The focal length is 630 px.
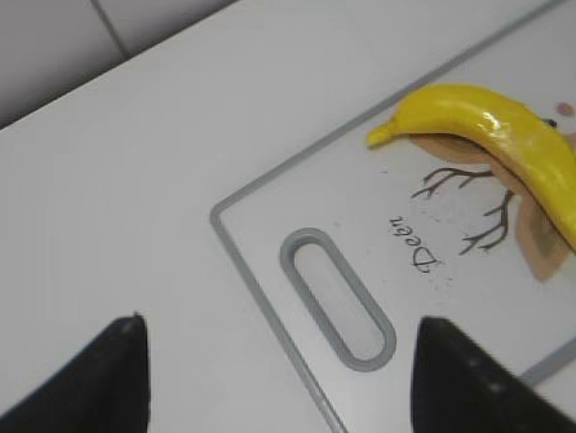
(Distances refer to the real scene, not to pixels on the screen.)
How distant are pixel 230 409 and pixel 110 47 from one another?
357 mm

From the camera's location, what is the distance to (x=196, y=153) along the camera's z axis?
1.702ft

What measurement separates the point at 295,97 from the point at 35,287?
25.7cm

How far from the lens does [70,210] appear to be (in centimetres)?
52.0

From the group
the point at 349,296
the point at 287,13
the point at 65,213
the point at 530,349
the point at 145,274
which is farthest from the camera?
the point at 287,13

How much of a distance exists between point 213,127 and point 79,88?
148 mm

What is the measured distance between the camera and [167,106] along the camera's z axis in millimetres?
548

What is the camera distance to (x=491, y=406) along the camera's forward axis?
8.8 cm

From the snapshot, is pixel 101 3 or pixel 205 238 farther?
pixel 101 3

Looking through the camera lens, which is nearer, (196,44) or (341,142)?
(341,142)

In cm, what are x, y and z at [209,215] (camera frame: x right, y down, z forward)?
(-6.0, -0.1, 48.0)

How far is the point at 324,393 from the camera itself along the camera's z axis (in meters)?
0.409

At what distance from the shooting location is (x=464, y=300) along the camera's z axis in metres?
0.415

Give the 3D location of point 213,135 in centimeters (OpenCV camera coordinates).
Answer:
(-6.2, -6.8, 52.3)

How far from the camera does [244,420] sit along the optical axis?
0.417 meters

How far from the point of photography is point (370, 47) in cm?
52.9

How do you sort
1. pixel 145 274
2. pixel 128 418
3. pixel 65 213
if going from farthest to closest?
pixel 65 213 > pixel 145 274 > pixel 128 418

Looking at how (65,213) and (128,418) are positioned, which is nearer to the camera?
(128,418)

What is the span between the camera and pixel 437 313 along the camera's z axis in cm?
41.5

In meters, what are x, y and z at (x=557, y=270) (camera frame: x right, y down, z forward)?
(0.170, 0.034, 0.411)

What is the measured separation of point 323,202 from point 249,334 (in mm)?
109

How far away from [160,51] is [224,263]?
229 millimetres

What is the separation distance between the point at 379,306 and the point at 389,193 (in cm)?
8.5
